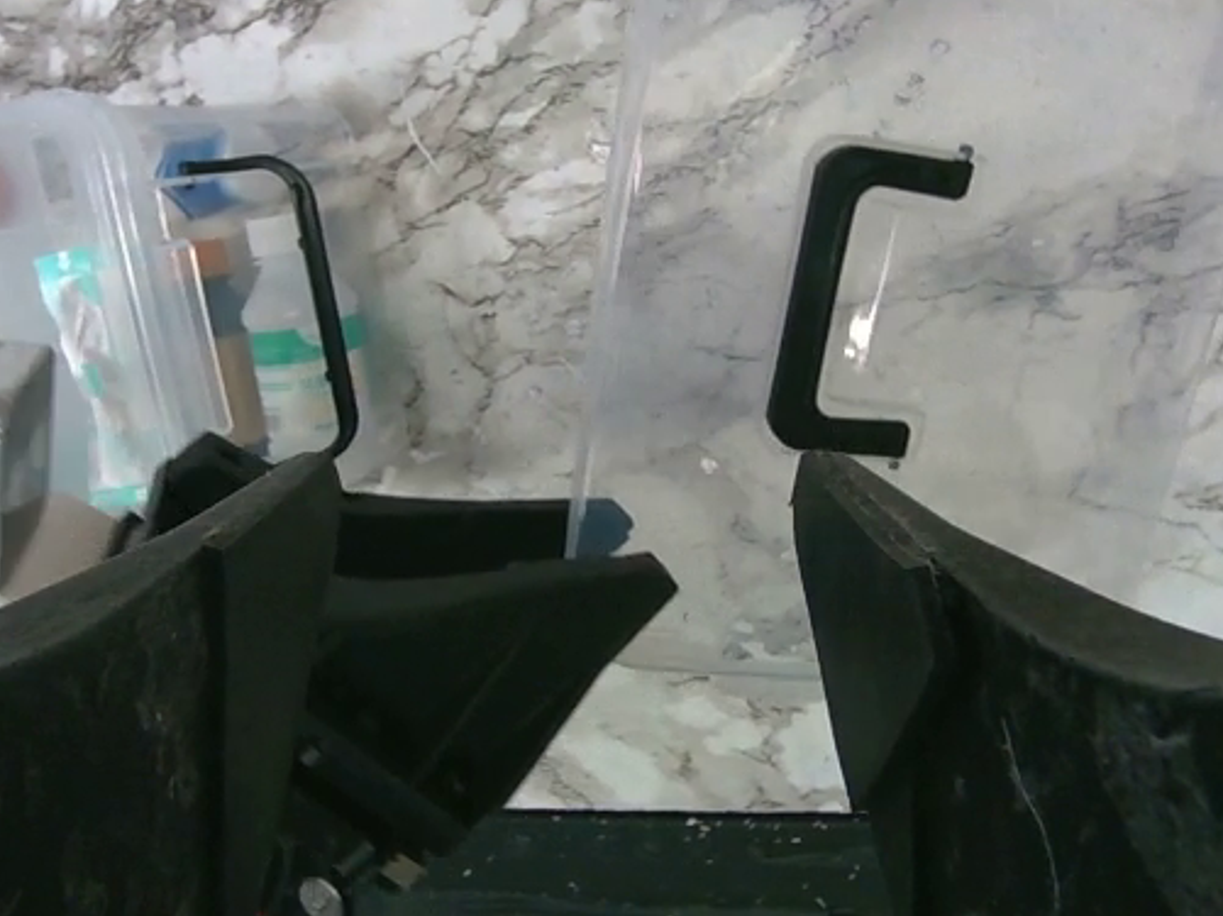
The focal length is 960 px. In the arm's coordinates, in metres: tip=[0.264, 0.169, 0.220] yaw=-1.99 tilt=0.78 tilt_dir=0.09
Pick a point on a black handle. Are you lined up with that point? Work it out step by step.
Black handle: pixel (804, 330)
Where the gripper would land if lowered straight down: (842, 289)
Offset right in the image ≈ 0.009 m, ignoring height (the point only appears left of the landing spot because of the viewpoint)
Offset up in the image ≈ 0.003 m
Image right, in the arm's axes = (cos(yaw), sin(yaw)) = (cos(-1.99), sin(-1.99)) = (-0.407, -0.913)
Image up, in the arm's axes = (-sin(yaw), cos(yaw)) = (0.913, -0.407)
Move = offset right × image right + offset up × image up = 0.009 × (-0.407, -0.913) + 0.003 × (0.913, -0.407) = (-0.001, -0.009) m
Target = tip + move = (0.264, 0.169) + (-0.001, -0.009) = (0.263, 0.160) m
Length of the move = √((-0.001)² + (-0.009)²) = 0.009 m
Lined up (within 0.02 m)? 0.009 < 0.02, so yes
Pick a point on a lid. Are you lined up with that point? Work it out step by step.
Lid: pixel (950, 79)
Where the gripper would land if lowered straight down: (842, 289)
Offset right in the image ≈ 0.030 m
Offset up in the image ≈ 0.069 m
Image right, in the arm's axes = (cos(yaw), sin(yaw)) = (cos(-1.99), sin(-1.99)) = (-0.407, -0.913)
Image up, in the arm's axes = (-sin(yaw), cos(yaw)) = (0.913, -0.407)
Move = offset right × image right + offset up × image up = 0.030 × (-0.407, -0.913) + 0.069 × (0.913, -0.407) = (0.051, -0.055) m
Target = tip + move = (0.264, 0.169) + (0.051, -0.055) = (0.315, 0.114) m
Length of the move = √(0.051² + (-0.055)²) = 0.075 m
Lined up (within 0.02 m)? 0.075 ≥ 0.02, so no
